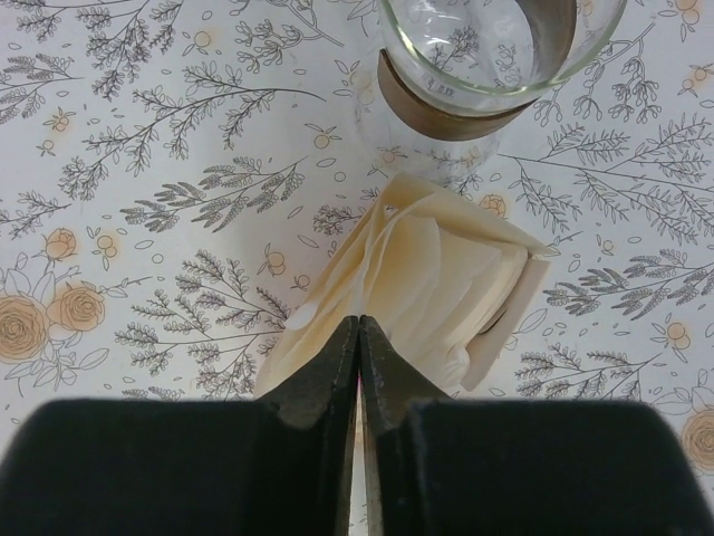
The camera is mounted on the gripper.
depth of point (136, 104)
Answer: Somewhere near 9.8 in.
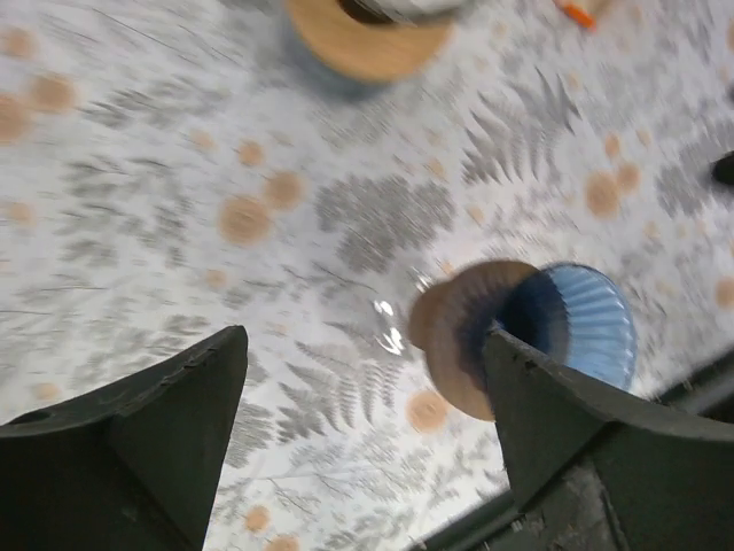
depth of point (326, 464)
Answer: Somewhere near 15.4 in.
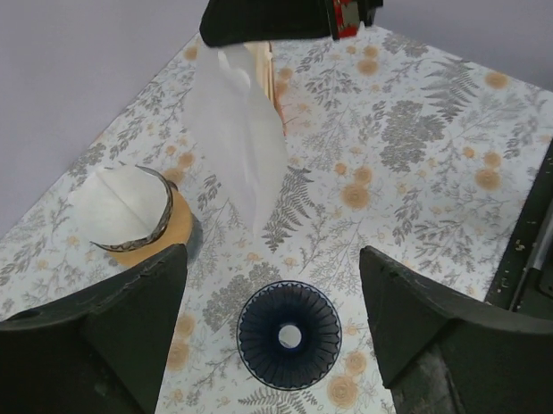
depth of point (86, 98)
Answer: Somewhere near 23.4 in.
